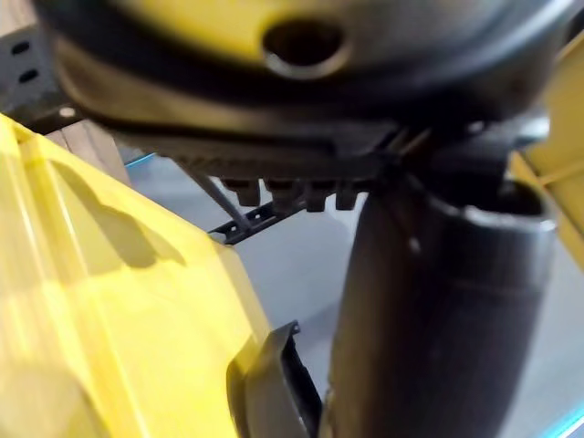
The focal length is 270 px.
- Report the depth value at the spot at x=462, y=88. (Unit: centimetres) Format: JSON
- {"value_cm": 4.3}
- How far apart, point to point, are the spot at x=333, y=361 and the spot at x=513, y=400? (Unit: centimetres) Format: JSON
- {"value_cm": 4.0}
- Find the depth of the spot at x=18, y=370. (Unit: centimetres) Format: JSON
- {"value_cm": 8.9}
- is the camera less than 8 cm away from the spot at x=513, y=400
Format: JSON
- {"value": true}
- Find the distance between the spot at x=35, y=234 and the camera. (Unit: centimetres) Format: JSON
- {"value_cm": 10.9}
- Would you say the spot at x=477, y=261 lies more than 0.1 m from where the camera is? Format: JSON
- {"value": false}
